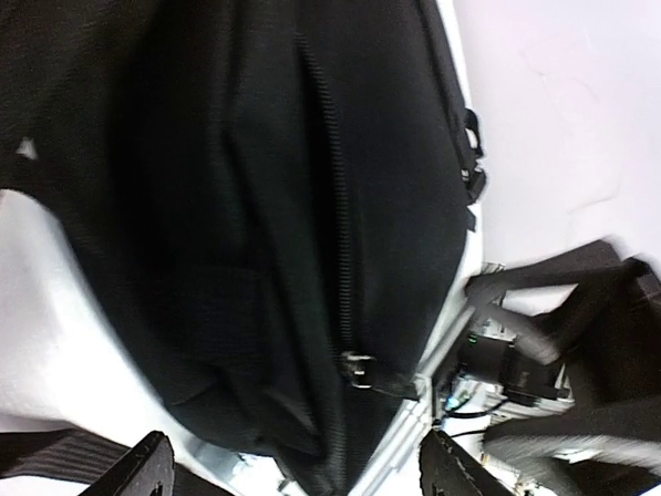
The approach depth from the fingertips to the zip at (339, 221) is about 5.9 cm.
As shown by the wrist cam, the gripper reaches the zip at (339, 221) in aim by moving up.
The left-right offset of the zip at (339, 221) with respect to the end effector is 1.2 cm to the right.
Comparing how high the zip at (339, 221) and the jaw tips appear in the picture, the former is higher.
